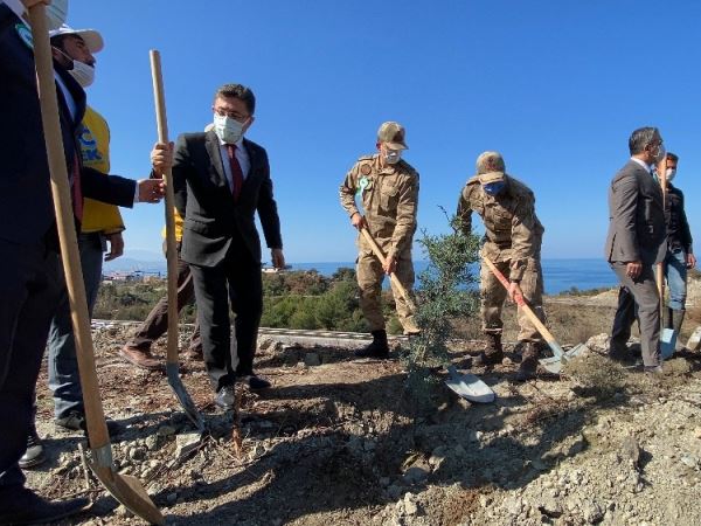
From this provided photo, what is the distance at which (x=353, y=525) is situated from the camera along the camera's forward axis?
2.43m

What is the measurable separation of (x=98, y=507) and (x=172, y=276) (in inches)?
46.1

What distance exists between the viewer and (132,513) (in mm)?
2295

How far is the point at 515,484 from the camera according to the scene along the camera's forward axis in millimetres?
2691

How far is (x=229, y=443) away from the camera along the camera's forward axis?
294cm

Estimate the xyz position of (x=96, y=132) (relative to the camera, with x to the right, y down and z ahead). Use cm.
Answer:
(-164, -85, 335)

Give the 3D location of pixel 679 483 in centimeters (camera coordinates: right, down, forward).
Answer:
(177, 118, 251)

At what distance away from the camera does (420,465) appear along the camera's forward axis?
3.03m

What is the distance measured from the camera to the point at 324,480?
275 cm

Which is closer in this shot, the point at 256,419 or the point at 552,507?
the point at 552,507

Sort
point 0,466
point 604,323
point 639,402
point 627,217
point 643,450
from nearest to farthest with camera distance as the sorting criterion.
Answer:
point 0,466 < point 643,450 < point 639,402 < point 627,217 < point 604,323

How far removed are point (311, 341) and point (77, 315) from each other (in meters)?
3.93

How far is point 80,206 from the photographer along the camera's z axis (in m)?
2.39

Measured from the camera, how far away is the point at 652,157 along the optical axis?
4.14 metres

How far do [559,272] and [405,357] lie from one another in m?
29.3

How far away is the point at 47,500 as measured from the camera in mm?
2364

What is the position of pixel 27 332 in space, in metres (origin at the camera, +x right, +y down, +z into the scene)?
(-1.35, 0.29, 2.19)

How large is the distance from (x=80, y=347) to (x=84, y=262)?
139 cm

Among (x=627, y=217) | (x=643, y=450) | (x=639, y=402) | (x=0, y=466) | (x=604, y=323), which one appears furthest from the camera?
(x=604, y=323)

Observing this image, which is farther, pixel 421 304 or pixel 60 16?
pixel 421 304

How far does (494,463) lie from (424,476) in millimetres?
441

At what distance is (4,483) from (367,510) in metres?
1.62

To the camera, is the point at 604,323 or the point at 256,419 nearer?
the point at 256,419
